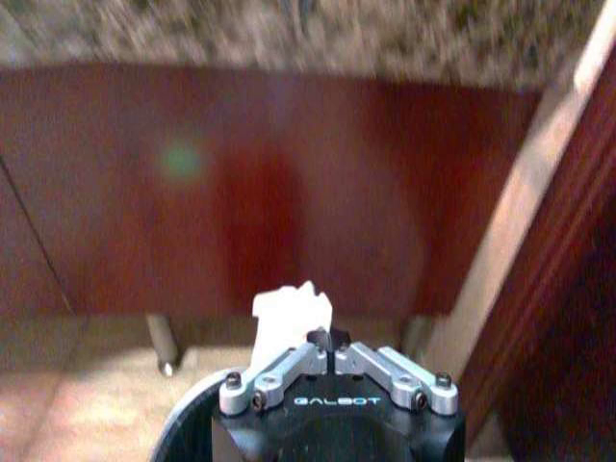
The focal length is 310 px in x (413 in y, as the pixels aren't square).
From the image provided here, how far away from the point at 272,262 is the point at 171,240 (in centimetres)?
17.0

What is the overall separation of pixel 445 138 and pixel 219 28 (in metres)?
0.326

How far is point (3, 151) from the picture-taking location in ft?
1.400

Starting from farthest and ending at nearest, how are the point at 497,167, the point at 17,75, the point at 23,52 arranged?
the point at 497,167
the point at 17,75
the point at 23,52

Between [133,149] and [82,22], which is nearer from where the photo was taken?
[82,22]

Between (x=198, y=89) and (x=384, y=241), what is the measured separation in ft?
1.126

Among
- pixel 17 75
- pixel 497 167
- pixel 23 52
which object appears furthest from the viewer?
pixel 497 167

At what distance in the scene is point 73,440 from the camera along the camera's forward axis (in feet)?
2.145

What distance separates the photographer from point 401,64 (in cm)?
36.8

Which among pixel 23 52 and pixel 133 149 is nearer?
pixel 23 52

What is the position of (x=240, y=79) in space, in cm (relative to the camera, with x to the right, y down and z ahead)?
(-9.2, -15.3, 40.3)

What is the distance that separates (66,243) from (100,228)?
0.066 meters

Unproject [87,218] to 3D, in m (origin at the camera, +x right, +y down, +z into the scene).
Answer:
(-0.350, -0.023, 0.485)

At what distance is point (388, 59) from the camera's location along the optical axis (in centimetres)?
36.5

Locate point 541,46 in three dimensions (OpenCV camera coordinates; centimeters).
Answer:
(27.2, -17.0, 36.8)

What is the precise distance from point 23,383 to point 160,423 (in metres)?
0.331

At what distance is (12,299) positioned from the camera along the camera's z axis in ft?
1.817

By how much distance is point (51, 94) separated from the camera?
39.7 cm

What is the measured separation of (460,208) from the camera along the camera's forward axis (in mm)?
524

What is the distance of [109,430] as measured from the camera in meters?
0.670

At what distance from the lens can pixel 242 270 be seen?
561mm

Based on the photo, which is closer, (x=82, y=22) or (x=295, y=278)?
(x=82, y=22)

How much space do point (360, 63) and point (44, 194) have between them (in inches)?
18.69
